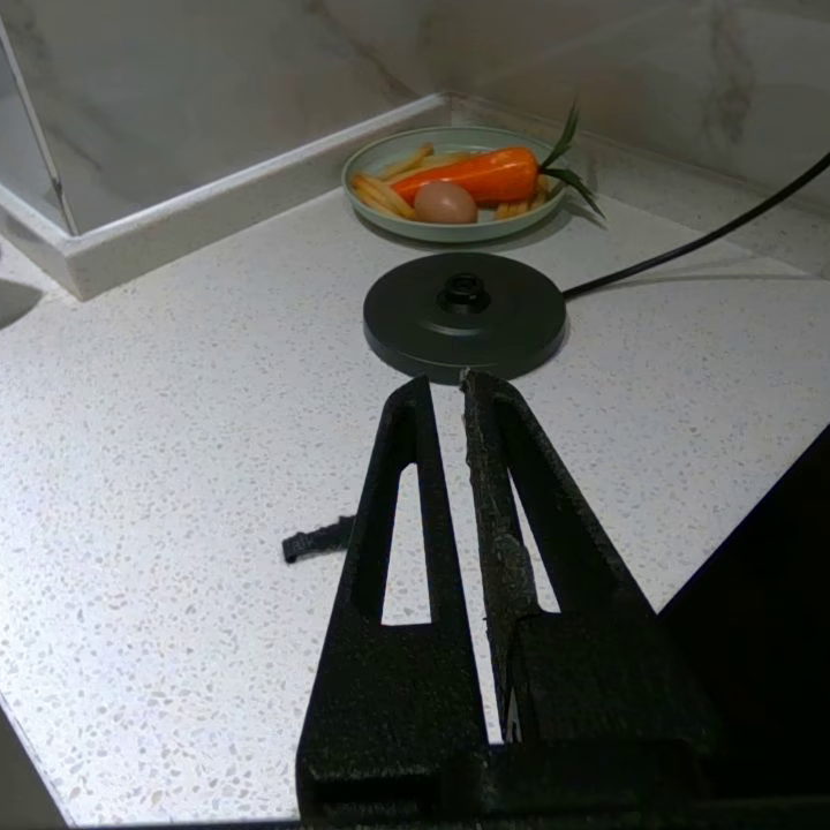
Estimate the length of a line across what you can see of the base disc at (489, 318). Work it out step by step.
Actual size ≈ 14.0 cm
Edges: (362, 318), (567, 318)
Size in the image = 567 − 362 = 205 px
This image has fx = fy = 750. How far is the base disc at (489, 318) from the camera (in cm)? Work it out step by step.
Distance = focal length × actual size / size in the image = 750 × 14.0 / 205 = 51.2 cm
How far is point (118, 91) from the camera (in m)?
0.53
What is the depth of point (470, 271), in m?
0.55
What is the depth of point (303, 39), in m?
0.61
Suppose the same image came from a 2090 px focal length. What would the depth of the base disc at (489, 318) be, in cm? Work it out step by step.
Distance = focal length × actual size / size in the image = 2090 × 14.0 / 205 = 142.7 cm
